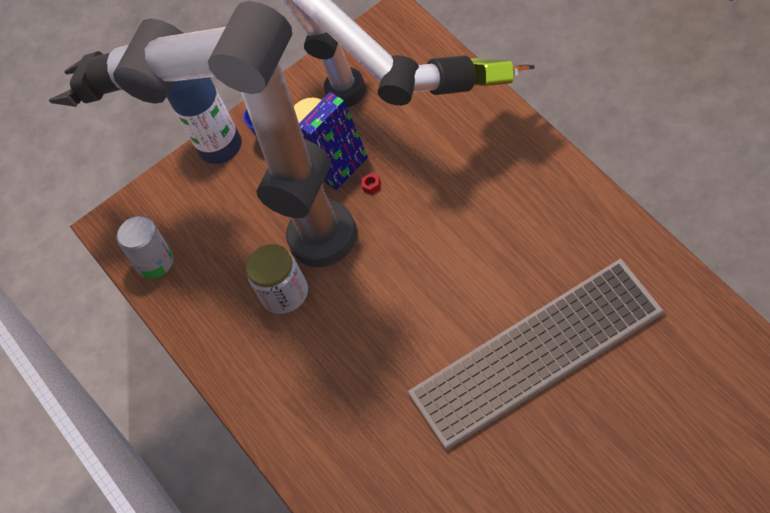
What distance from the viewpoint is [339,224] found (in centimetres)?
305.3

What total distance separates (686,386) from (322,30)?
0.93m

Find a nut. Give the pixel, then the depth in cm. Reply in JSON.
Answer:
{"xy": [369, 179], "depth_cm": 312.3}

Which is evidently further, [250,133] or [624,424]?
[250,133]

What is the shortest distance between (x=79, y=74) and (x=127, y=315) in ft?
4.16

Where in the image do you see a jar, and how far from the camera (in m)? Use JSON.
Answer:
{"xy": [276, 279], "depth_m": 2.933}

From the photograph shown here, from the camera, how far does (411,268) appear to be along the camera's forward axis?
9.869ft

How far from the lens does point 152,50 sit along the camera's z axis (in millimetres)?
2771

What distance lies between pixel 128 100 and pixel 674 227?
4.918ft

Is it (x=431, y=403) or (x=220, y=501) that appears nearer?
(x=431, y=403)

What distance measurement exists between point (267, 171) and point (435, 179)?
1.171ft

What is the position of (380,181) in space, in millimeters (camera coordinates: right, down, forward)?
(-8, -139, 3123)

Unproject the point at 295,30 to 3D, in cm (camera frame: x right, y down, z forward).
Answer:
(-23.5, -59.3, 442.6)

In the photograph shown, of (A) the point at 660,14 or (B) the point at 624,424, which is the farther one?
(A) the point at 660,14

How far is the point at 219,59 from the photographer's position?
2.56m

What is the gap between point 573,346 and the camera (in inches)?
111.50

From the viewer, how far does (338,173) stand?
3116 millimetres

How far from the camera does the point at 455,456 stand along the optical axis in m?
2.79

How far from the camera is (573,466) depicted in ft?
8.96
